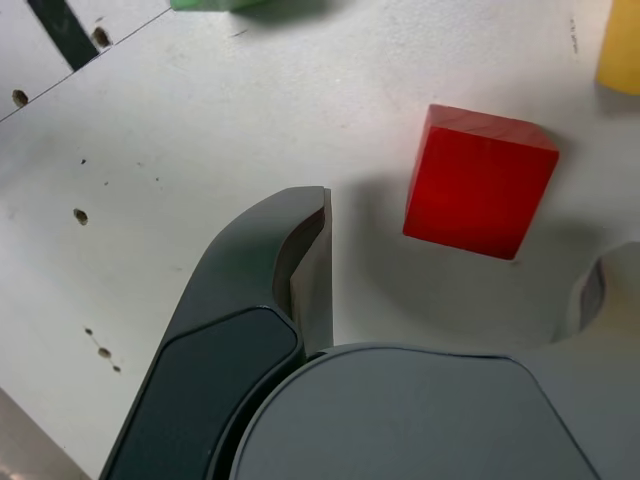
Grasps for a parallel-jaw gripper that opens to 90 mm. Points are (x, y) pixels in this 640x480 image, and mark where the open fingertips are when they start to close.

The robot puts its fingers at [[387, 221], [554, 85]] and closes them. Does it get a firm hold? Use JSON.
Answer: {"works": true}

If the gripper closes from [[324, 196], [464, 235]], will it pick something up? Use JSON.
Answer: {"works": false, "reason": "finger_hits_object"}

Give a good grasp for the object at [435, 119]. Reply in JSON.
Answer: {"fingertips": [[389, 152], [551, 186]]}

